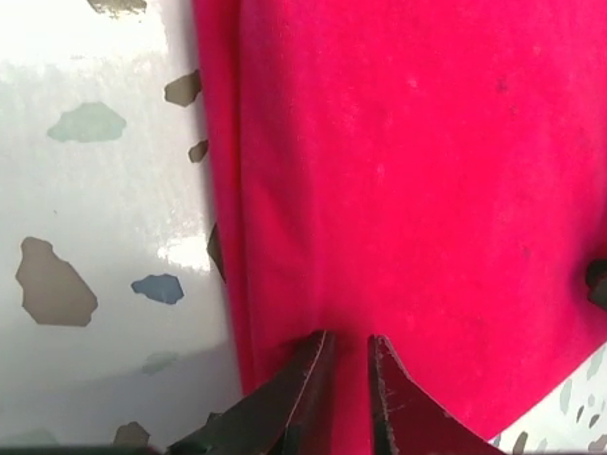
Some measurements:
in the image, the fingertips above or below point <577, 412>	above
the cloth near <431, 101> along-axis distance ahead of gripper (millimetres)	62
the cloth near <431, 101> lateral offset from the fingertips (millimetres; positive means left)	-25
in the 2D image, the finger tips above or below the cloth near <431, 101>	below
